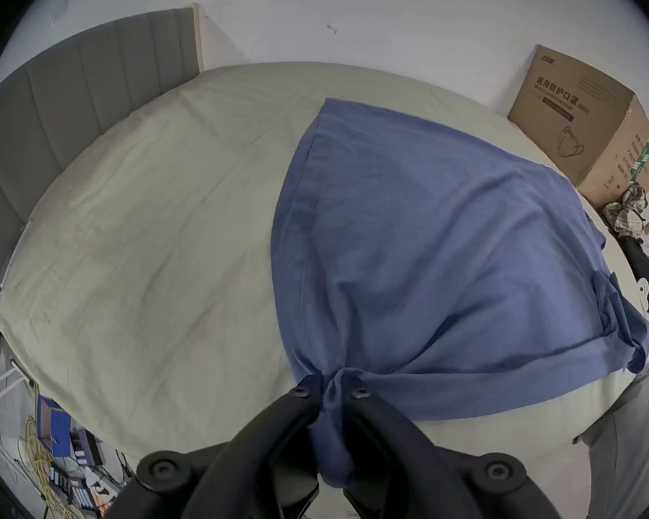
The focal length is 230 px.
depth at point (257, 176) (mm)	216
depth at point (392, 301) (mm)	147
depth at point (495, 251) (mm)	179
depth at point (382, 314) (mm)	141
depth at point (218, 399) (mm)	105
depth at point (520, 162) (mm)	314
